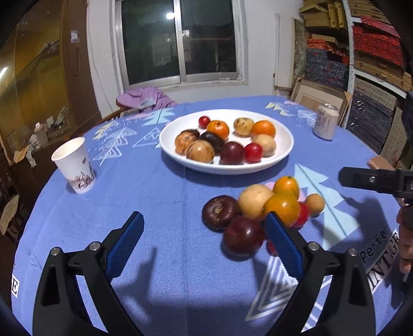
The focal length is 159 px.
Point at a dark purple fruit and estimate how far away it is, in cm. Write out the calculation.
Position in the image: (219, 211)
Edge pixels: (206, 225), (234, 197)
Size in the image = sqrt((234 - 206)^2 + (225 - 197)^2) = 40 px
Real size ≈ 4.3 cm
Distance from the camera = focal length * real size / size in the image = 159 * 4.3 / 40 = 17.1 cm
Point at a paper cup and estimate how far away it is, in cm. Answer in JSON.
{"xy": [75, 166], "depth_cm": 19.5}
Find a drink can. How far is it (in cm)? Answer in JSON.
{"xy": [326, 120], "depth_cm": 29.7}
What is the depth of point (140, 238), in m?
0.161
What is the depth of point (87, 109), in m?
0.932
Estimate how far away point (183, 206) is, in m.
0.198
